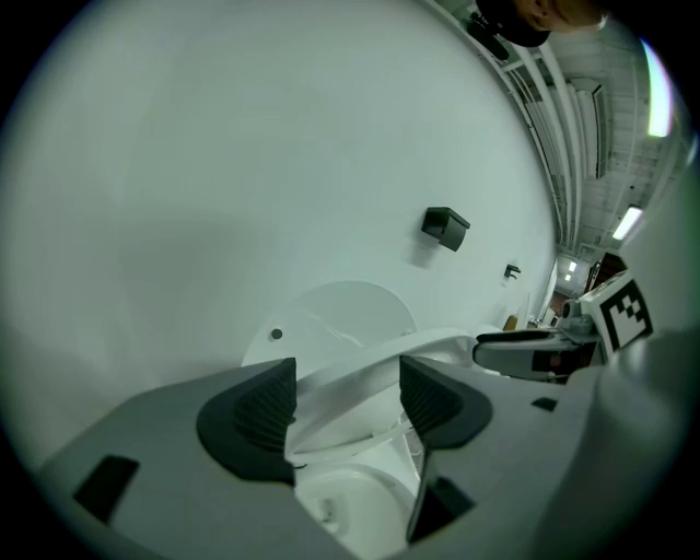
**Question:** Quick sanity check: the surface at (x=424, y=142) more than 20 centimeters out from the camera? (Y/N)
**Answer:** Y.

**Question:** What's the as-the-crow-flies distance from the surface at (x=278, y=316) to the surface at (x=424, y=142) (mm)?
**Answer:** 761 millimeters.

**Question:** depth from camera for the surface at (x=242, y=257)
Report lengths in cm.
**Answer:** 42.7 centimeters.

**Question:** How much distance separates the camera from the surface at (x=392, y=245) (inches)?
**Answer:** 23.2 inches.

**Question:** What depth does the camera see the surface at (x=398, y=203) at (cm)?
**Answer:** 54.6 centimeters.

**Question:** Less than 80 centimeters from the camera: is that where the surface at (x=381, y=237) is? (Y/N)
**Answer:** Y.

